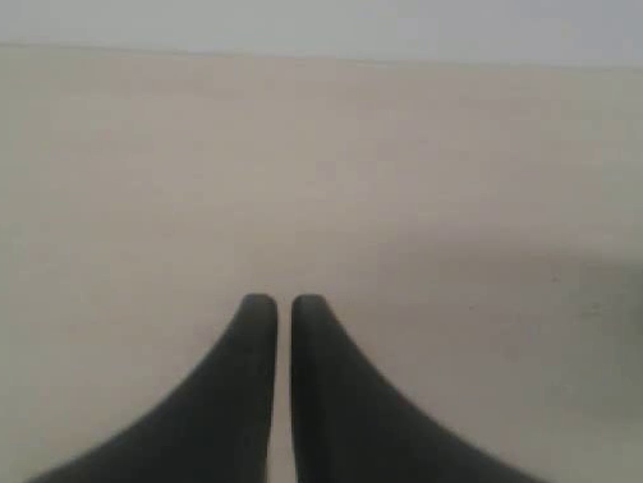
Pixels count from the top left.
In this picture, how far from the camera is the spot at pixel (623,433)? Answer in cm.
31.2
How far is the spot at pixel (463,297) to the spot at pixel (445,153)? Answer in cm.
16.7
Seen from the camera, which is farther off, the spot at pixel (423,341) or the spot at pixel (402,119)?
spot at pixel (402,119)
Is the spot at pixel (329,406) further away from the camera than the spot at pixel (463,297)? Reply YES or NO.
NO
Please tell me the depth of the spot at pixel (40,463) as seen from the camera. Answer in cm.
28.4
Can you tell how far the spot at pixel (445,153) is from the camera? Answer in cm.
51.2
